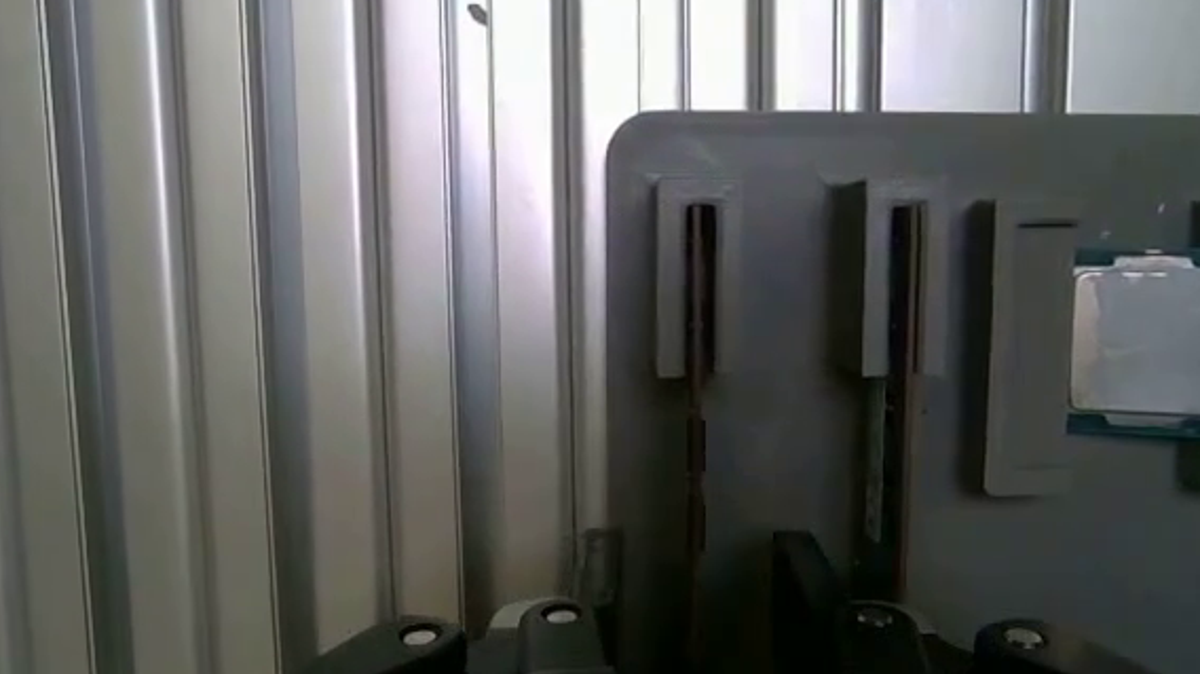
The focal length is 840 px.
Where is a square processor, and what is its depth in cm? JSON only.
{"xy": [1167, 320], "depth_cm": 16.1}
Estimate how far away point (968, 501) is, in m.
0.17
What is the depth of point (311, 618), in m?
0.18
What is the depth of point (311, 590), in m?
0.18
